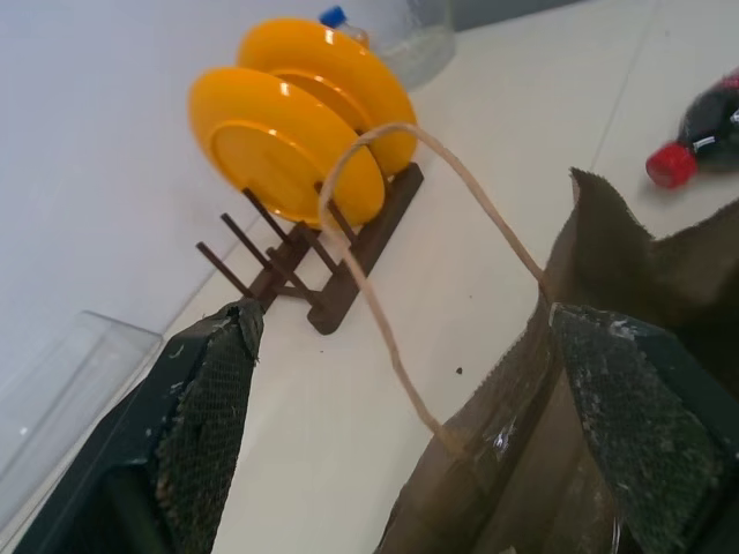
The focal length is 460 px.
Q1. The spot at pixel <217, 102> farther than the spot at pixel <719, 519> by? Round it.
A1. 28 cm

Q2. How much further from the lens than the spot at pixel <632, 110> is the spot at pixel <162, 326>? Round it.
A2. 14 cm

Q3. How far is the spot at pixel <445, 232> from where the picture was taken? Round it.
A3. 41 cm

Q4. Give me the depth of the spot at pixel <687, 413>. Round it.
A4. 6 cm

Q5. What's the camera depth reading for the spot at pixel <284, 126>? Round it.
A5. 33 cm

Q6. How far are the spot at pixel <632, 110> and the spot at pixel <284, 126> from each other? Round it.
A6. 30 cm

